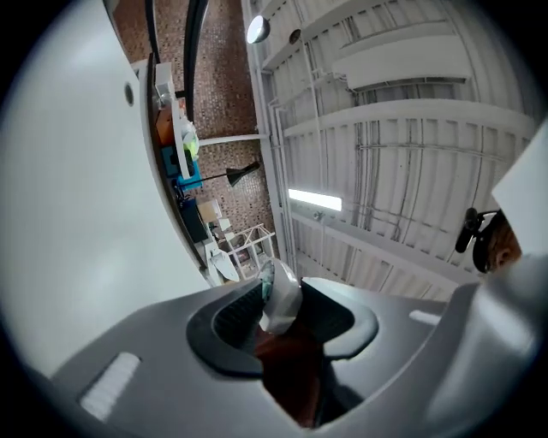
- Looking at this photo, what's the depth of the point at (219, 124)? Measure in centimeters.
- 227.8 centimeters
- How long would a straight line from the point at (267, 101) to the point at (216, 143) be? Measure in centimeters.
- 163.2 centimeters
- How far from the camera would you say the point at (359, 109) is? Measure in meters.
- 1.207 meters
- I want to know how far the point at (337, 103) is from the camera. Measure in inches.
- 61.9 inches
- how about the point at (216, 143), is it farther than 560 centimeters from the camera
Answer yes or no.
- No
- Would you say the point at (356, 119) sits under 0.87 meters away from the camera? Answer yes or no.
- No
